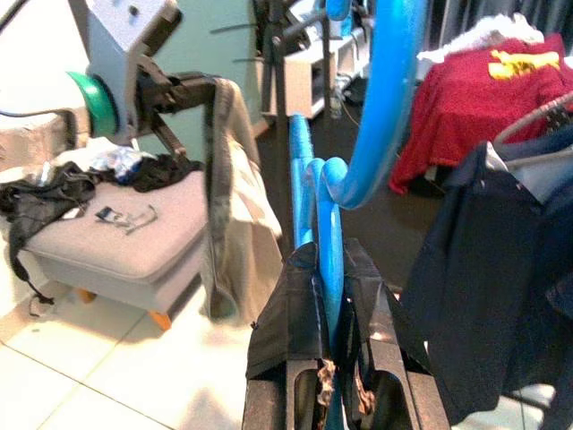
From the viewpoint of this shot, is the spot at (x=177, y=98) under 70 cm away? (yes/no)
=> Yes
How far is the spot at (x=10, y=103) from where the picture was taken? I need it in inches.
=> From the viewpoint of this photo, the spot at (x=10, y=103) is 8.8 in away.
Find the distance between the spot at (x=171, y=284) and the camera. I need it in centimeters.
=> Seen from the camera, the spot at (x=171, y=284) lies at a depth of 92.8 cm.
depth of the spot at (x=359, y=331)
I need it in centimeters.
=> The spot at (x=359, y=331) sits 6.6 cm from the camera.
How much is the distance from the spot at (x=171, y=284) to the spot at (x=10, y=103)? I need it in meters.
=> The segment joining the spot at (x=171, y=284) and the spot at (x=10, y=103) has a length of 0.760 m.
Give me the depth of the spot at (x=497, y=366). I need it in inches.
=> From where the picture was taken, the spot at (x=497, y=366) is about 20.4 in away.
